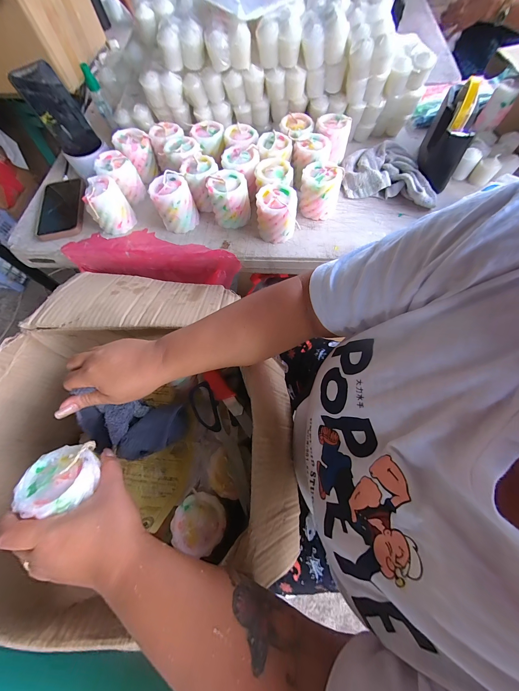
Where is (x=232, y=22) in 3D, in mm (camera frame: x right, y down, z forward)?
(-44, -538, 383)

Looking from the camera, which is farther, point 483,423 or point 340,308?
point 340,308

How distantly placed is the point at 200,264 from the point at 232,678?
491mm

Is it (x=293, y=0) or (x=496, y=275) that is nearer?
(x=496, y=275)

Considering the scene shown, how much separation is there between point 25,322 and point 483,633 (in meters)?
0.530

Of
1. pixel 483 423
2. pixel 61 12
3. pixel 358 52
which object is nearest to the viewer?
pixel 483 423

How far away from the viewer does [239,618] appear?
8.81 inches

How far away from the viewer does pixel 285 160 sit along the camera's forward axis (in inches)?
17.02

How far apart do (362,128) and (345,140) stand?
4.20 inches

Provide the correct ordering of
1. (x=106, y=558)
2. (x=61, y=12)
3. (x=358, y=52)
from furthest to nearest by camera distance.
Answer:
(x=61, y=12) > (x=358, y=52) > (x=106, y=558)

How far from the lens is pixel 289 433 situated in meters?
0.411

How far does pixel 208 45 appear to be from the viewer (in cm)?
39.5

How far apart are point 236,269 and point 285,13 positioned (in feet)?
1.432

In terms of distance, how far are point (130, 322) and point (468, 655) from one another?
1.389 feet

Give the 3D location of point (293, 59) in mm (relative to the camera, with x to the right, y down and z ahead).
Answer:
(60, -503, 404)

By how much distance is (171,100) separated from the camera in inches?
18.25

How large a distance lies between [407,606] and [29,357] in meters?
0.526

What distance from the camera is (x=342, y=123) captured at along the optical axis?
1.496 ft

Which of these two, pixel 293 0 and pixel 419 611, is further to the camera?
pixel 293 0

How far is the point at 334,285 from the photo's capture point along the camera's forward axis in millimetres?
263

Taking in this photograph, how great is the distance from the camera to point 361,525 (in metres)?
0.197

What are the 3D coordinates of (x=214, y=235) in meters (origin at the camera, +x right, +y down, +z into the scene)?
(-0.084, -0.211, 0.466)

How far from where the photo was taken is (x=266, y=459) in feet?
1.041
